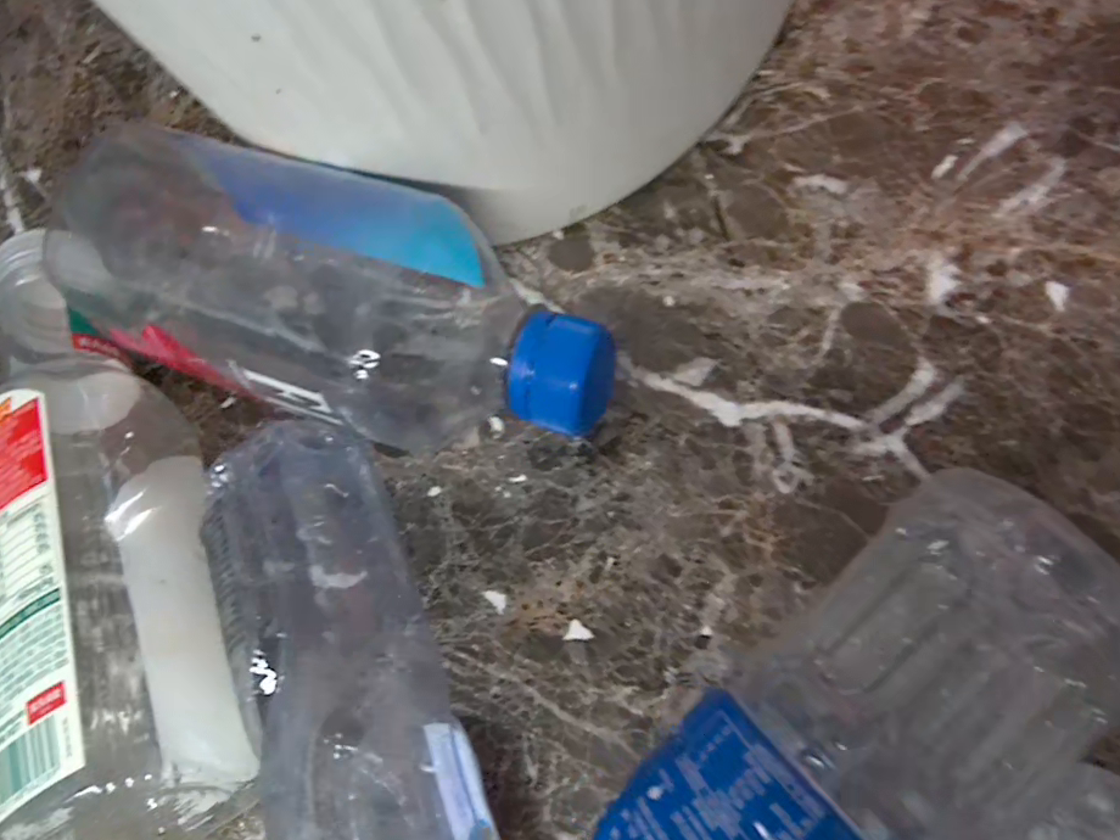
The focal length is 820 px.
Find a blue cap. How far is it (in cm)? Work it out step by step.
Pixel: (563, 357)
Edge pixels: (512, 360), (612, 385)
Span in pixels = sqrt((612 - 512)**2 + (385 - 360)**2) = 103 px
Real span ~ 2.8 cm
Depth = focal length * real span / span in pixels = 820 * 2.8 / 103 = 22.3 cm
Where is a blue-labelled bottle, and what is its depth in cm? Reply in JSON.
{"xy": [295, 280], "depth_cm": 22.4}
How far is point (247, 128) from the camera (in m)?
0.24
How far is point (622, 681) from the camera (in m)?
0.24
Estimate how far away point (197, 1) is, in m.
0.18
